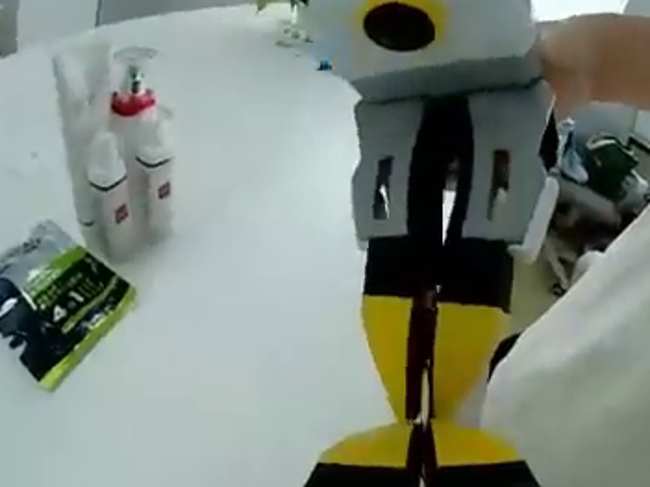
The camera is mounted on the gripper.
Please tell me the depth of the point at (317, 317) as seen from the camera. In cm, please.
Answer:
Around 32.6 cm
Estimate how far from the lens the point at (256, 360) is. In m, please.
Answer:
Around 0.283 m
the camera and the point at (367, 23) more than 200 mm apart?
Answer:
No
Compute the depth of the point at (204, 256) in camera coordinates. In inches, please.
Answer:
Around 13.8 in
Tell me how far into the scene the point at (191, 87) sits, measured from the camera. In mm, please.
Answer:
Around 630 mm
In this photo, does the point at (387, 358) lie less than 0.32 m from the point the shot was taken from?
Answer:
Yes
